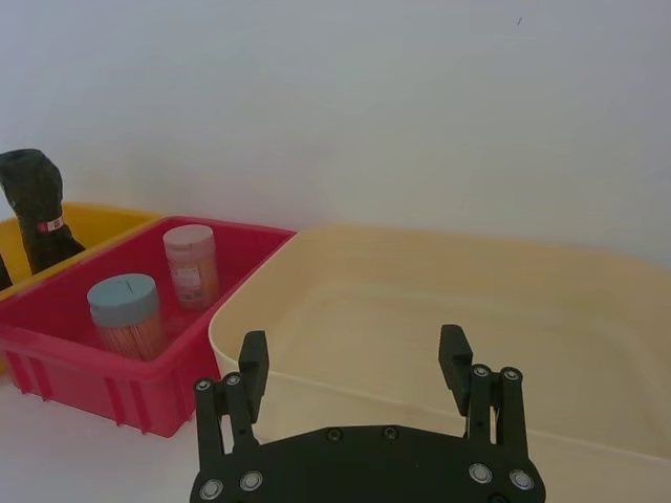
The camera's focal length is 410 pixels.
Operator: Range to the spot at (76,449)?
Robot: around 29.2 cm
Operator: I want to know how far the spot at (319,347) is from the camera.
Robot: around 39.0 cm
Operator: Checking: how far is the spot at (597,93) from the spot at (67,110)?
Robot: around 57.9 cm
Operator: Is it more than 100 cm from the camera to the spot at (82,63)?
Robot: no
